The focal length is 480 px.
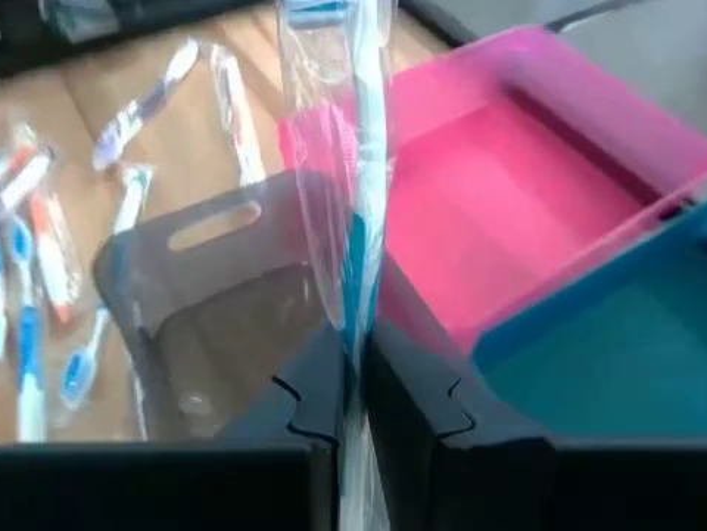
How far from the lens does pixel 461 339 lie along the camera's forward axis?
0.244m

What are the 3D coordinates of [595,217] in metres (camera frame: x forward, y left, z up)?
(0.382, -0.186, 0.037)

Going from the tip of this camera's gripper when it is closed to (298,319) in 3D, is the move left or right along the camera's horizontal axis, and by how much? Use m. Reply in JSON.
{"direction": "left", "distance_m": 0.038}

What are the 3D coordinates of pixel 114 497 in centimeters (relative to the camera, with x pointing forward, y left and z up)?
(3.4, 1.8, -1.7)

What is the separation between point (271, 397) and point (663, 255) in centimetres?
36.8

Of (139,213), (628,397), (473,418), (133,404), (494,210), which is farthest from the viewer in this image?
(494,210)

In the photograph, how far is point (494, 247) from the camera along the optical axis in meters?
0.359

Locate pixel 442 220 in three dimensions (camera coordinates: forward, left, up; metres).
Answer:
(0.368, -0.066, 0.034)

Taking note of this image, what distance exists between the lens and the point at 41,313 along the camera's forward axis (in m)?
0.288

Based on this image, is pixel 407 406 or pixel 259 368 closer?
pixel 407 406

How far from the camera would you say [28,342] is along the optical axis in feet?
0.902

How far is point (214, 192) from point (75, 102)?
0.170 meters

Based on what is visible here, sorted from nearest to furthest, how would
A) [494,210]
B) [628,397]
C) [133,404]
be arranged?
[133,404], [628,397], [494,210]

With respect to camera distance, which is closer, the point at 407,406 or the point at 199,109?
the point at 407,406

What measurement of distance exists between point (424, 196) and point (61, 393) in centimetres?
28.2

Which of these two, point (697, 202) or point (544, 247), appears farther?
point (544, 247)

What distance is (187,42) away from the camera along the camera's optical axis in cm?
46.5

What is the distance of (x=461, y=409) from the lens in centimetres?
6.6

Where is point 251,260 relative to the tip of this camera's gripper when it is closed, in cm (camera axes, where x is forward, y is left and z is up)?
(20.4, 7.0, 2.1)

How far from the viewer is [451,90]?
40.4 centimetres

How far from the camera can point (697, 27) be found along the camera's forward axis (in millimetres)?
2218

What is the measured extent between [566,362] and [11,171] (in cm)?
41.0

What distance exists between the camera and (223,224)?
32.6cm

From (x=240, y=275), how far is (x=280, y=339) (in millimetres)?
51

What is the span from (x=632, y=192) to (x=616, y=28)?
222.7 centimetres

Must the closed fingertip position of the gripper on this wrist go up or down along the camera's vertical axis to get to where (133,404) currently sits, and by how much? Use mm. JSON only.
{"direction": "down", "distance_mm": 62}

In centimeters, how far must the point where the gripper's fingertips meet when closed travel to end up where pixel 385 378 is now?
2.9
